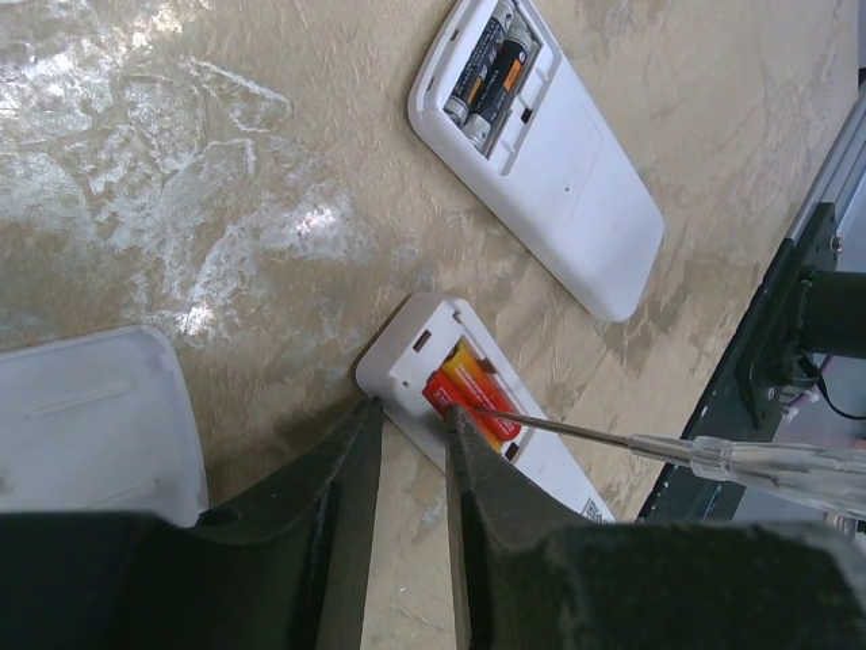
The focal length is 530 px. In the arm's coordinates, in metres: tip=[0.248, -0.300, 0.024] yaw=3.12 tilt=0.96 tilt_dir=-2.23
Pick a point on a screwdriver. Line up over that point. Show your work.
Screwdriver: at (816, 477)
Going straight down, the gripper lands at: (412, 416)
Gap right in the image ≈ 0.023 m
Gap up in the image ≈ 0.004 m
Image right, in the arm's axes = (cos(yaw), sin(yaw)) = (cos(3.12), sin(3.12)) = (-1.000, 0.022)
Image up, in the arm's axes = (-sin(yaw), cos(yaw)) = (-0.022, -1.000)
Move = gap right * image right + gap up * image up = 0.023 * (-1.000, 0.022) + 0.004 * (-0.022, -1.000) = (-0.023, -0.003) m
Goal = tip + move = (0.248, -0.300) + (-0.023, -0.003) = (0.225, -0.303) m
Distance to move = sqrt((-0.023)^2 + (-0.003)^2) = 0.023 m
Already lined up (within 0.02 m)? 0.023 >= 0.02, so no
